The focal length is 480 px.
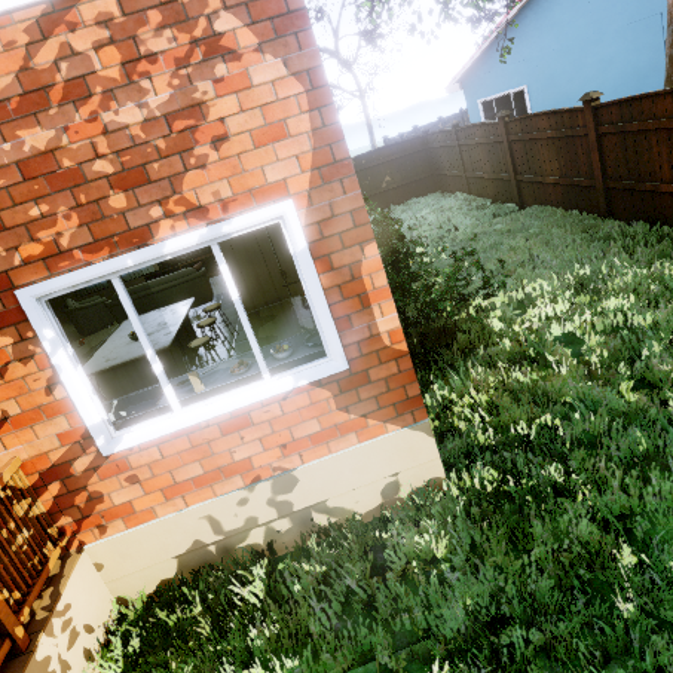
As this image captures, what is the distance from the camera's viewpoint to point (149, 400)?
435cm

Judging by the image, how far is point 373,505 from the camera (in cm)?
437

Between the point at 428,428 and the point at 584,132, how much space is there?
7621 mm

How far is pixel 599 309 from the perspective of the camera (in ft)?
19.8

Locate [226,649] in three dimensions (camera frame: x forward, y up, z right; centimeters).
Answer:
(366, -218, -77)

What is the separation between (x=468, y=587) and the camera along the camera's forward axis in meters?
3.56

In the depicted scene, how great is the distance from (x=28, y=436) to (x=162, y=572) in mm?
1610

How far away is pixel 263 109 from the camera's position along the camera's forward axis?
3086mm

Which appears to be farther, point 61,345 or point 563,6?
point 563,6

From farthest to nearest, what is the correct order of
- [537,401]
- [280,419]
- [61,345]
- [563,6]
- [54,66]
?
[563,6] → [537,401] → [280,419] → [61,345] → [54,66]

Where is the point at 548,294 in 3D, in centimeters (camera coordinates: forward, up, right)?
(697, 65, 315)

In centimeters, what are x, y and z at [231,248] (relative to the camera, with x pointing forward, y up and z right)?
(819, 157, -183)

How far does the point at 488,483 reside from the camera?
407 centimetres

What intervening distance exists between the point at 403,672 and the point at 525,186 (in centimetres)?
1118

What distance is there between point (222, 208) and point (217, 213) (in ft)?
0.15

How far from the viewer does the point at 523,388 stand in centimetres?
513

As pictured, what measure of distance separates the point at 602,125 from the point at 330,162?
7394 millimetres

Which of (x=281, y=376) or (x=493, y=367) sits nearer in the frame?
(x=281, y=376)

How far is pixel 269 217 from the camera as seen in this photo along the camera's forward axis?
131 inches

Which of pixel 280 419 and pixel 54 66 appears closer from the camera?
pixel 54 66

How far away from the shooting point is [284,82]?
304 cm

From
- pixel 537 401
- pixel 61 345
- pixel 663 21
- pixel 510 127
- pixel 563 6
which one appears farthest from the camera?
pixel 563 6

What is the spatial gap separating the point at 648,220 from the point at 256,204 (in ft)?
25.5
